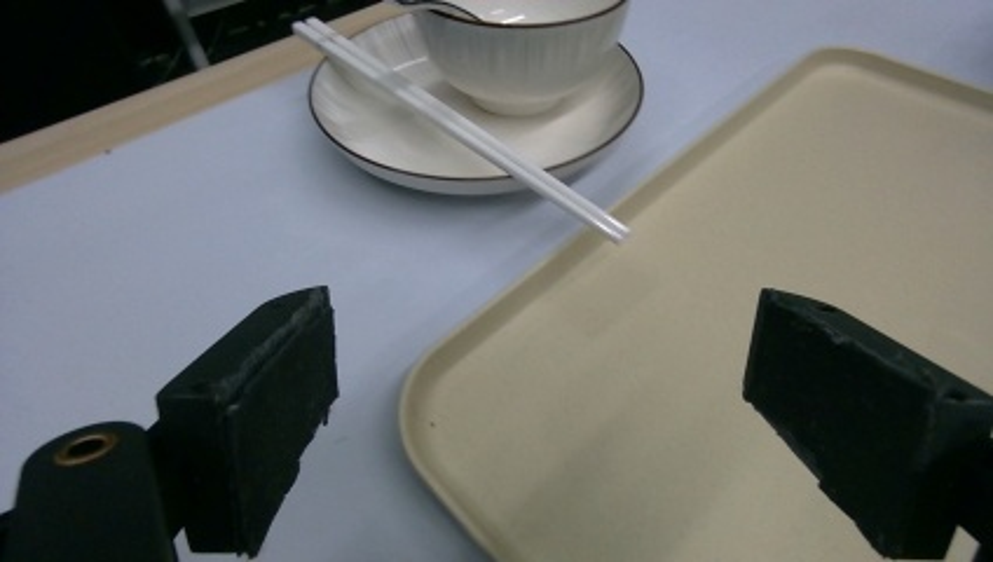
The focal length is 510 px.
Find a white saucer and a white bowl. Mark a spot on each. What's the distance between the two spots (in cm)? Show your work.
White saucer: pixel (394, 146), depth ~ 28.0 cm
White bowl: pixel (518, 59), depth ~ 23.7 cm
Gap in the image plane ~ 7.3 cm
Depth gap = 28.0 - 23.7 = 4.3 cm
Total distance = sqrt(gap in the image plane**2 + depth gap**2) = sqrt(7.3**2 + 4.3**2) = 8.5 cm
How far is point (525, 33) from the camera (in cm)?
22.7
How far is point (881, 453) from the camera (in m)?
0.068
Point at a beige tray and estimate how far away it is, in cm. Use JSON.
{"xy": [593, 450], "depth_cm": 17.9}
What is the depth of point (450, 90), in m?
0.313
